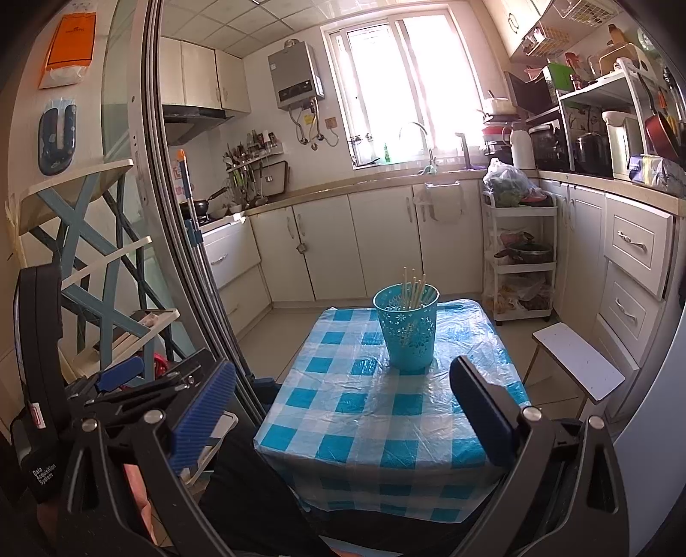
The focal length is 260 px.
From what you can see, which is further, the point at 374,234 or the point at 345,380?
the point at 374,234

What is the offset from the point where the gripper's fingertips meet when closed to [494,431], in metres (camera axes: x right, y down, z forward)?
(0.054, 0.016, -0.056)

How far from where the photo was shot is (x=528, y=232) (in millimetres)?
1134

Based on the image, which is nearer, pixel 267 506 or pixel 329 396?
pixel 267 506

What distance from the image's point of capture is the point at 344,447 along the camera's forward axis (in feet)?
1.264

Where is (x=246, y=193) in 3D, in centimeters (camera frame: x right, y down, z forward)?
(-81.0, -79.3, 202.8)

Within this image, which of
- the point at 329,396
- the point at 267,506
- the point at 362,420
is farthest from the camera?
the point at 329,396

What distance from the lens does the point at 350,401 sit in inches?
19.30

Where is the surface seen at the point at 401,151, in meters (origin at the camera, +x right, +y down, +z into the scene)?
(0.443, -1.016, 1.753)

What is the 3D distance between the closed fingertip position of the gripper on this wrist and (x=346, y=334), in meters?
0.597

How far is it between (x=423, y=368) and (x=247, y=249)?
1454 mm

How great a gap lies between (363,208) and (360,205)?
25mm

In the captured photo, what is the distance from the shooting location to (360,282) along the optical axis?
1665 millimetres

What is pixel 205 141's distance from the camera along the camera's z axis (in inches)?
72.03

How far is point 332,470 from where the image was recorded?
0.363 metres

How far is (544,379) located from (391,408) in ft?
2.786

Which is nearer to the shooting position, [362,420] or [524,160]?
[362,420]

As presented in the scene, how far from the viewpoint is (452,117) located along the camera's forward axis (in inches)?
60.30

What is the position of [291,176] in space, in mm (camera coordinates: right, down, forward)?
(-416, -903, 1996)

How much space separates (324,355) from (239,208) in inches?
70.26

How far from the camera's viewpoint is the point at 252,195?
6.597ft

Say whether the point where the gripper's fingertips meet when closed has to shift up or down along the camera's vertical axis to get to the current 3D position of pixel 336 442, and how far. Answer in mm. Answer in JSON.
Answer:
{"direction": "down", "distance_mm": 231}

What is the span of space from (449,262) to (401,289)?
98.5cm

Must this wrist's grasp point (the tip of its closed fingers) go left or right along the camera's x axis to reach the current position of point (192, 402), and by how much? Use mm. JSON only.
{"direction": "left", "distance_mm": 56}

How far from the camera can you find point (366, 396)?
49.3 cm

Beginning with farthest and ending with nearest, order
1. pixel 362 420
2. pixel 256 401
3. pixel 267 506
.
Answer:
pixel 256 401, pixel 362 420, pixel 267 506

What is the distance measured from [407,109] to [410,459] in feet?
6.862
